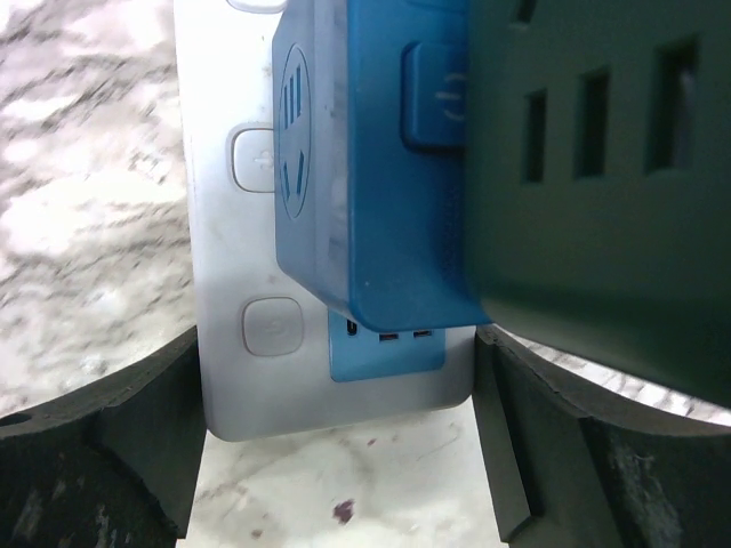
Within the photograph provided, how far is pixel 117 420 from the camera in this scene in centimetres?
8.4

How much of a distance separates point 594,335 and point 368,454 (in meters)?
0.139

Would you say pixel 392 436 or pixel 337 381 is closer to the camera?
pixel 337 381

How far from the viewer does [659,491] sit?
2.17 inches

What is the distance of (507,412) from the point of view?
0.112 m

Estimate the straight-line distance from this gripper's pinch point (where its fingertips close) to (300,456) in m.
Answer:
0.053

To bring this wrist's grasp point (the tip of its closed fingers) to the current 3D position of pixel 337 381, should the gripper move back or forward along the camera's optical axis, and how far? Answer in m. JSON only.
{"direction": "back", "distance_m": 0.033}

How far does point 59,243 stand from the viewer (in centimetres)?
14.3

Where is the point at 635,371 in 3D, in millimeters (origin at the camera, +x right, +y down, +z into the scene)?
(26, 9, 44)

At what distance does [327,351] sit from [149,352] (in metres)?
0.075

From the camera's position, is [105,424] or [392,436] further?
[392,436]

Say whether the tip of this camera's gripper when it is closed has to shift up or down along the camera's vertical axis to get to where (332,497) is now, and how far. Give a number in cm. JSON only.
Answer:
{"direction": "down", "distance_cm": 6.4}

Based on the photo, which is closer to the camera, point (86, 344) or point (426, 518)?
point (86, 344)

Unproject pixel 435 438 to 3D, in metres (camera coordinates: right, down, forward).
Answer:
(0.025, 0.062, 0.171)

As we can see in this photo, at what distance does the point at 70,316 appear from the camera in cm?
14.7

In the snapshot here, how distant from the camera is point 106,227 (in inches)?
5.67

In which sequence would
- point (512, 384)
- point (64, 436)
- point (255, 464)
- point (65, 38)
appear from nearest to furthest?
point (64, 436)
point (512, 384)
point (65, 38)
point (255, 464)

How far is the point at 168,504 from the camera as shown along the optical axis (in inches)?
4.10

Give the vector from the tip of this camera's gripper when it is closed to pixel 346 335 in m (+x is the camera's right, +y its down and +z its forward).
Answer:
(0.000, -0.005, -0.034)

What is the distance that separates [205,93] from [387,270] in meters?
0.068

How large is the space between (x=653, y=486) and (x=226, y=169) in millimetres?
99

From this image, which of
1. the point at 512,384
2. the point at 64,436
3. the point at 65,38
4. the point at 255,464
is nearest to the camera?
the point at 64,436

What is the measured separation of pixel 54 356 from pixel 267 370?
8.8 centimetres

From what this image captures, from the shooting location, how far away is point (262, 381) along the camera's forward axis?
0.113 m

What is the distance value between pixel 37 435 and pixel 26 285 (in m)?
0.103

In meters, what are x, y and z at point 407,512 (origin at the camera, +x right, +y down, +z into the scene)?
(0.015, 0.092, 0.174)

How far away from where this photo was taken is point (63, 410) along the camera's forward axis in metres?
0.081
